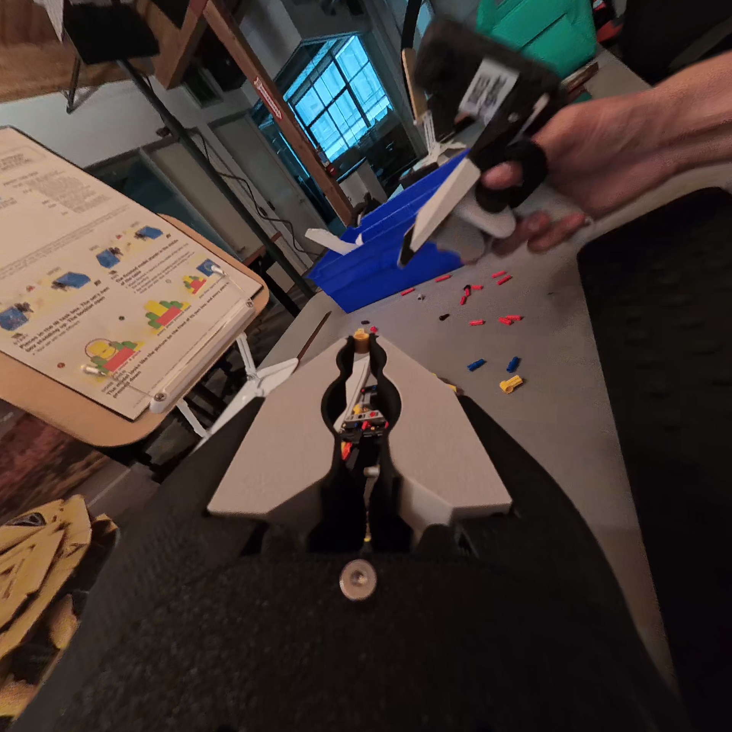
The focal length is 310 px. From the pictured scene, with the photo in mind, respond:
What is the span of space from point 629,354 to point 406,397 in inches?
7.15

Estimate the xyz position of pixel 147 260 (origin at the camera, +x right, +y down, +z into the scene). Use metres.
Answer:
(-0.328, -0.159, 0.461)

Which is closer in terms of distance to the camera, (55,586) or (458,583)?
(458,583)

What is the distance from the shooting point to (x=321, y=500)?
7.0 cm

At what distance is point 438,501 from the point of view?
0.215ft

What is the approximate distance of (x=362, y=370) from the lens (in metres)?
0.407

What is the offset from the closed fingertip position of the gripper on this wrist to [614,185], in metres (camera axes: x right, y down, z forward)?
(0.191, -0.124, 0.083)

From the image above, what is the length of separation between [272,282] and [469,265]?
7.260ft

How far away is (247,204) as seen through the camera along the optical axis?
4756 millimetres

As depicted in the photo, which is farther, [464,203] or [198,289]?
[198,289]

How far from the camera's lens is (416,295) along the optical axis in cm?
47.9

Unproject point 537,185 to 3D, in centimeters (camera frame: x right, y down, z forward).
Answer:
(12.0, -12.6, 21.5)

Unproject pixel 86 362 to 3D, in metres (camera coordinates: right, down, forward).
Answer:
(-0.339, -0.004, 0.372)

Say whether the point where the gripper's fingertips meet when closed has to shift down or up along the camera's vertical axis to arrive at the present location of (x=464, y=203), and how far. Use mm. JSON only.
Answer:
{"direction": "up", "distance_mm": 96}

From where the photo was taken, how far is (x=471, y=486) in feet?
0.225

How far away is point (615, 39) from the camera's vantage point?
2103mm

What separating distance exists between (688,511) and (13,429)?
0.496 m

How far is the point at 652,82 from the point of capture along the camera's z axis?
2.791 feet

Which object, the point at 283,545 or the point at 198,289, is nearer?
the point at 283,545

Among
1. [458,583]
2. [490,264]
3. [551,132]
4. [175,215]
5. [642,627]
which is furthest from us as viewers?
[175,215]

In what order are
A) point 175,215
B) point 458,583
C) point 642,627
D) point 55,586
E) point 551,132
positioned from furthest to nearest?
1. point 175,215
2. point 55,586
3. point 551,132
4. point 642,627
5. point 458,583

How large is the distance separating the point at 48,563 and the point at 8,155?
0.561 metres

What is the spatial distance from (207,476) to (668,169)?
350 millimetres

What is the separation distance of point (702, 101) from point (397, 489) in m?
0.317

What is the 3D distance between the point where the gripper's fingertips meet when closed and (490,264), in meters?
0.331

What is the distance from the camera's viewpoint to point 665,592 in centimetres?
12.2

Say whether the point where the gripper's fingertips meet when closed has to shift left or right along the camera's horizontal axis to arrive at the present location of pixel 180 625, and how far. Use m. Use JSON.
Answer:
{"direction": "left", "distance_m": 0.027}
